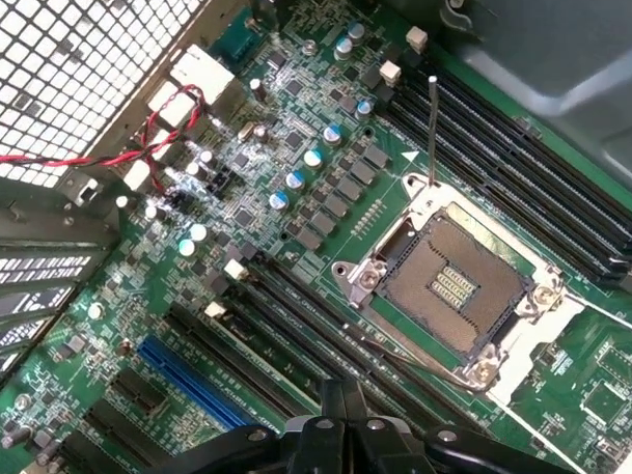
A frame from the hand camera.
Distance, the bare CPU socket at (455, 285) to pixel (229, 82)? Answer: Approx. 0.141 m
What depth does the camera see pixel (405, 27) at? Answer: Approx. 0.206 m
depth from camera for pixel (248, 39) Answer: Approx. 0.198 m
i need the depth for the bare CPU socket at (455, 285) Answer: Approx. 0.200 m
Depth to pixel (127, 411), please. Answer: Approx. 0.201 m
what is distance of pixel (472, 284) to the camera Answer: Approx. 0.199 m
